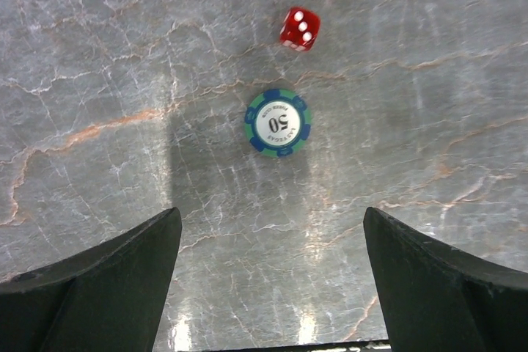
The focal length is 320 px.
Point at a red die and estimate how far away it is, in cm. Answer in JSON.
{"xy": [302, 22], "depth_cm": 16.1}
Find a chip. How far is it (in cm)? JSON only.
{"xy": [279, 119], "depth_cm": 18.7}
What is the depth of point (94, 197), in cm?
18.7
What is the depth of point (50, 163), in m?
0.18
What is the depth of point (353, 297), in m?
0.23
